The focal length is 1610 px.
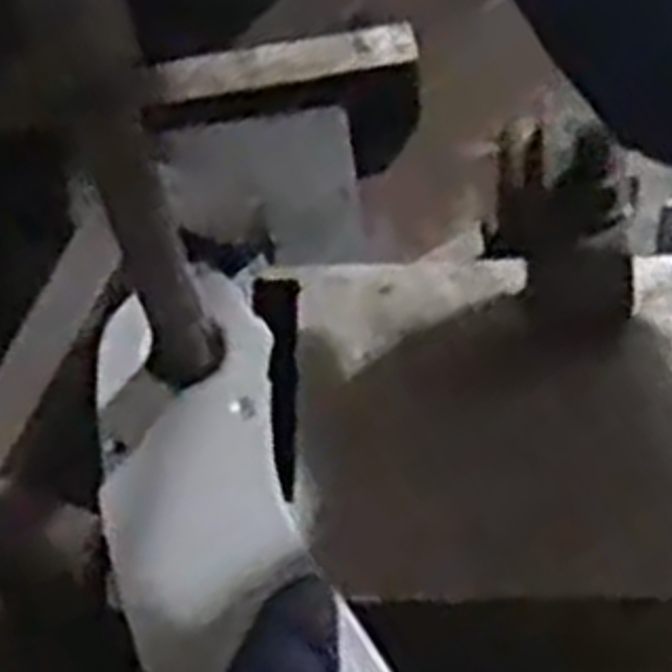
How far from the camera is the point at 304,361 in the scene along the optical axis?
516mm

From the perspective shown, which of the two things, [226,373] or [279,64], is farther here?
[279,64]

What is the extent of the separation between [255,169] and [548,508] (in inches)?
7.67

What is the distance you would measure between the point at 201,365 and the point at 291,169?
0.130 metres

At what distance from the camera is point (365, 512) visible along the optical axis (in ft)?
1.624

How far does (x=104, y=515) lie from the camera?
493mm

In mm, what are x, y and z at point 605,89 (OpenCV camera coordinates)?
(64, -59, 379)

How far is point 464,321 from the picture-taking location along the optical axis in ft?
1.714

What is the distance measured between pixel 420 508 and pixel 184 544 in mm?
73

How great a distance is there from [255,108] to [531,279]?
145 millimetres

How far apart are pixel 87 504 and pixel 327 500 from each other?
0.073 m

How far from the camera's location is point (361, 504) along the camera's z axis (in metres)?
0.496

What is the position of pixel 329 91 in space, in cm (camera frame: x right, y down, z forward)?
(-0.2, -9.4, 61.3)

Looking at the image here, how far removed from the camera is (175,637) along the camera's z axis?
47.6 centimetres

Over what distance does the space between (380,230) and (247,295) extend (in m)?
0.122

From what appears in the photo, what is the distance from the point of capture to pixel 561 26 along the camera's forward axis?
0.377m

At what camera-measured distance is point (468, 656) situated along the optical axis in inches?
21.02

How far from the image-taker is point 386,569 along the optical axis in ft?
1.596

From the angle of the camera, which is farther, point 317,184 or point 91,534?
point 317,184

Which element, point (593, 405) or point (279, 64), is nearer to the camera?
point (593, 405)

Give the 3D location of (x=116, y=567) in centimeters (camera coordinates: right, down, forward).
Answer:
(-6.6, 7.0, 48.7)
